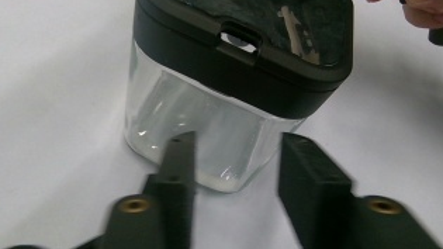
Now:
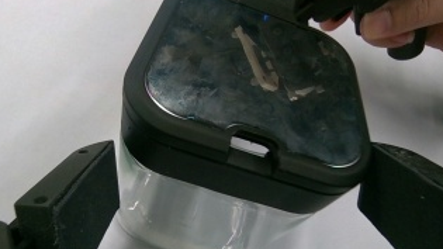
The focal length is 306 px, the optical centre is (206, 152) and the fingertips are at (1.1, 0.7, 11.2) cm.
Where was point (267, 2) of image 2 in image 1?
out of view
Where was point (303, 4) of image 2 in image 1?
out of view
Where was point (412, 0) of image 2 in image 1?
out of view
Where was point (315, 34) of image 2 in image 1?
out of view
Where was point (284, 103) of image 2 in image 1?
[276, 13]
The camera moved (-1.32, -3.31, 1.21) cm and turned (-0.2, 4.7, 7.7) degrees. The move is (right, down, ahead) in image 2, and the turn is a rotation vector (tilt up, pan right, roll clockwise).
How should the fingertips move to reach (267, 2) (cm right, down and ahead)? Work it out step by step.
Match in image 1: out of view, so can't triangulate
Estimated depth ≈ 11.3 cm
Right of the camera = (x - centre x) * depth / focal length = (267 - 206) * 11.3 / 306 = 2.3 cm
Down from the camera = (y - centre y) * depth / focal length = (2 - 152) * 11.3 / 306 = -5.5 cm
Offset = (right, down, depth) - fingertips = (2.3, -5.5, 11.3) - (1.1, 0.7, 11.2) = (1.2, -6.2, 0.1) cm
Is that point where the fingertips would close? no
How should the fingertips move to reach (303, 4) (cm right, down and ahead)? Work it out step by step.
Match in image 1: out of view, so can't triangulate
Estimated depth ≈ 15.3 cm
Right of the camera = (x - centre x) * depth / focal length = (303 - 206) * 15.3 / 306 = 4.9 cm
Down from the camera = (y - centre y) * depth / focal length = (4 - 152) * 15.3 / 306 = -7.4 cm
Offset = (right, down, depth) - fingertips = (4.9, -7.4, 15.3) - (1.1, 0.7, 11.2) = (3.8, -8.1, 4.1) cm
Is that point where the fingertips would close? no
